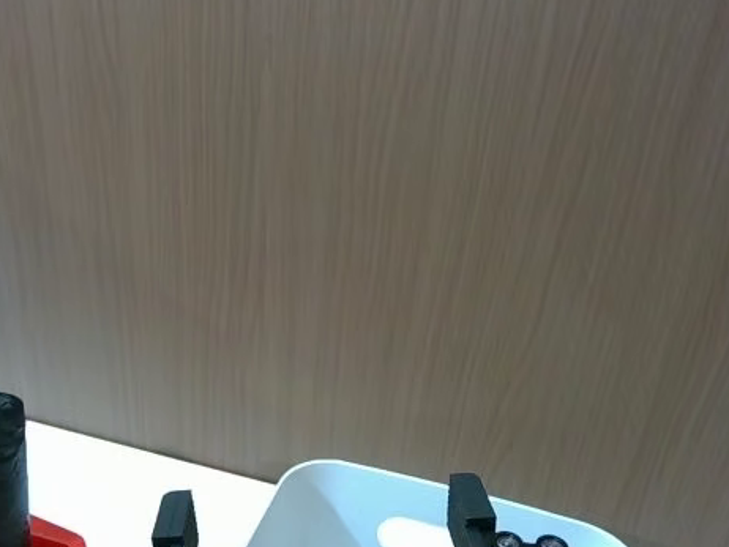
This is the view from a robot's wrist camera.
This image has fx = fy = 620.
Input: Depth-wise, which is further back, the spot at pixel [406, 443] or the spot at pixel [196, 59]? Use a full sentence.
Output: For the spot at pixel [406, 443] versus the spot at pixel [196, 59], the deeper object is the spot at pixel [406, 443].
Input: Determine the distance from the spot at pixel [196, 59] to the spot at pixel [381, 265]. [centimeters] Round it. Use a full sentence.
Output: A straight line from the spot at pixel [196, 59] to the spot at pixel [381, 265] would be 17 cm long.
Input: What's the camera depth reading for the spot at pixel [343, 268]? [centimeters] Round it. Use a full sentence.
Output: Looking through the camera, the spot at pixel [343, 268] is about 41 cm away.
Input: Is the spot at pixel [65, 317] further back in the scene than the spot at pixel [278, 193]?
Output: Yes
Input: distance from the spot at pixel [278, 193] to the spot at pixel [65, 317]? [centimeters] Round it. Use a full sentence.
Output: The real-world distance between the spot at pixel [278, 193] and the spot at pixel [65, 317] is approximately 22 cm.
